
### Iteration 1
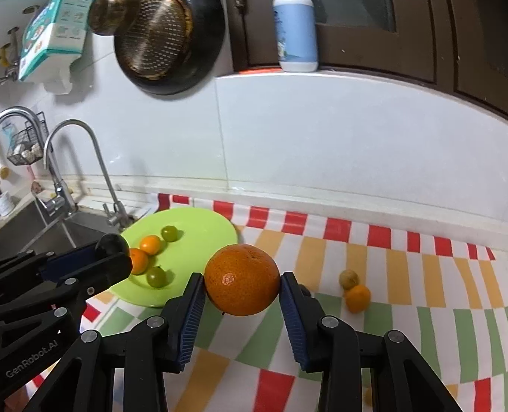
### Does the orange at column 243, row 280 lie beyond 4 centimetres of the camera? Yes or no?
yes

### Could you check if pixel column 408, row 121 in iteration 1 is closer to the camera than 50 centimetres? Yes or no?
yes

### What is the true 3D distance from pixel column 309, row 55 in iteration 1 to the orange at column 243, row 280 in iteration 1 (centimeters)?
It's about 31.5 centimetres.


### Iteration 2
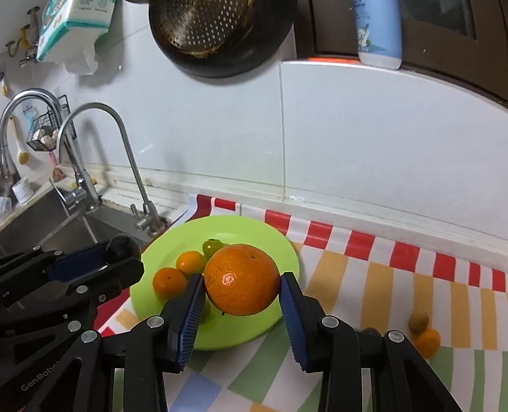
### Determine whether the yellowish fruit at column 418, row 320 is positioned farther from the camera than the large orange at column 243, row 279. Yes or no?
yes

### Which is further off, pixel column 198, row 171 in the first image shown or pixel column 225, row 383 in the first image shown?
Pixel column 198, row 171 in the first image shown, by depth.


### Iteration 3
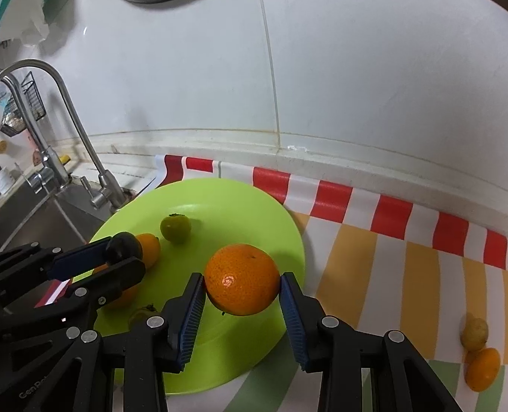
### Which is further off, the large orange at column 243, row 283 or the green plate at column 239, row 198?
The green plate sits farther back.


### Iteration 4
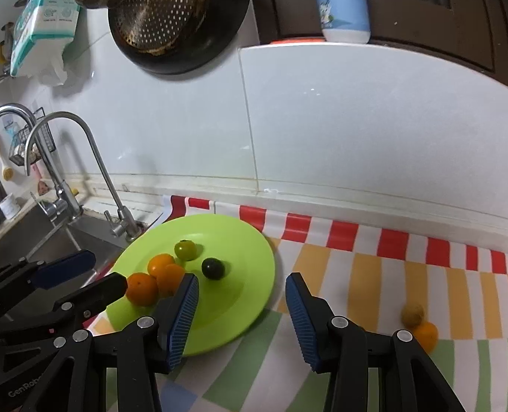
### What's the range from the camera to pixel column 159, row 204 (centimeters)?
Roughly 41.8 centimetres from the viewpoint.

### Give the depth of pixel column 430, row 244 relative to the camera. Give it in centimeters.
Estimated at 24.3 centimetres.

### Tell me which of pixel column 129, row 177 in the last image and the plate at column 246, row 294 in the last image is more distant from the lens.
Pixel column 129, row 177 in the last image is further away.

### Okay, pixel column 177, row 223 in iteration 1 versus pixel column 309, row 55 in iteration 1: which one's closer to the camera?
Pixel column 309, row 55 in iteration 1 sits closer.

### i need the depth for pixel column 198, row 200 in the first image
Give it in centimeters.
Pixel column 198, row 200 in the first image sits about 43.4 centimetres away.

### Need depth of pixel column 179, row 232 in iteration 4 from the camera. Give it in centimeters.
The camera is 32.5 centimetres from pixel column 179, row 232 in iteration 4.

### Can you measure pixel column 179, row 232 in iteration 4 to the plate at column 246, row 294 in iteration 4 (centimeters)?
Roughly 15.1 centimetres.

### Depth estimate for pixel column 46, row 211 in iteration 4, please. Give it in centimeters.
Roughly 38.7 centimetres.

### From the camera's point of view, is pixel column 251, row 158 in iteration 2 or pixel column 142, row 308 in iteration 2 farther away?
I think pixel column 251, row 158 in iteration 2.

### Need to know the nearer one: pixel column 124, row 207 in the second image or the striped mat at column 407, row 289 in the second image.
The striped mat at column 407, row 289 in the second image is closer.

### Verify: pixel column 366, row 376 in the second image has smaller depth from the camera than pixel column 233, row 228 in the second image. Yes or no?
yes

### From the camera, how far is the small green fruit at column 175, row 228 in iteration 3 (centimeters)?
I'd estimate 19.8 centimetres.

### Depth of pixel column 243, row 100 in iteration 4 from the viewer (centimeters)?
Close to 26.7 centimetres.

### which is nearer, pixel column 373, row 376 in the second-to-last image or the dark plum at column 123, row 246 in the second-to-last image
It looks like pixel column 373, row 376 in the second-to-last image is nearer.

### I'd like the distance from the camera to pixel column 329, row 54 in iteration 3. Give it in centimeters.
Roughly 15.5 centimetres from the viewpoint.

